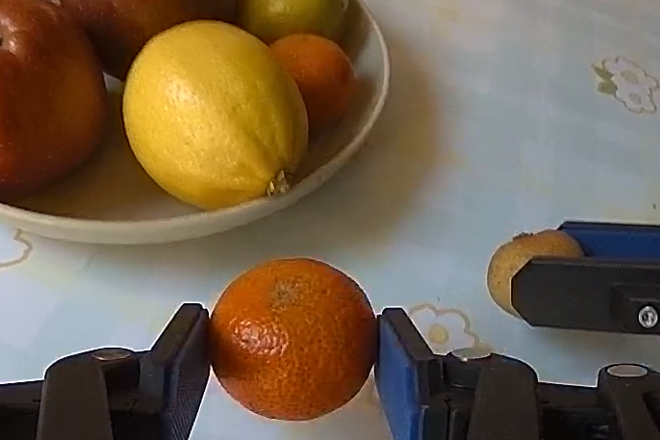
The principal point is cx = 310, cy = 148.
Using the camera axes x right, y down, z forward, what are the x, y, z coordinates of the big lemon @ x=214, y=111 in m? (-0.020, -0.010, 0.198)
